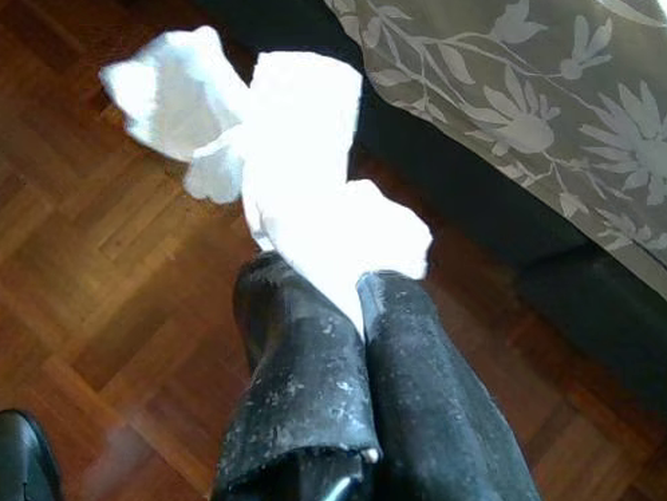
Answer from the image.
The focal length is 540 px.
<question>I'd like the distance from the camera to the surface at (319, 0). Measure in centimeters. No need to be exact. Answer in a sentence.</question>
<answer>The image puts the surface at (319, 0) at a depth of 49 cm.</answer>
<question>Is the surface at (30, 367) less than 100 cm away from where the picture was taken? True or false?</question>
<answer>true</answer>
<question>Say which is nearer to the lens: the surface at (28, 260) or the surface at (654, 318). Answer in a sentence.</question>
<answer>Checking the surface at (28, 260) against the surface at (654, 318), the one with less depth is the surface at (654, 318).</answer>
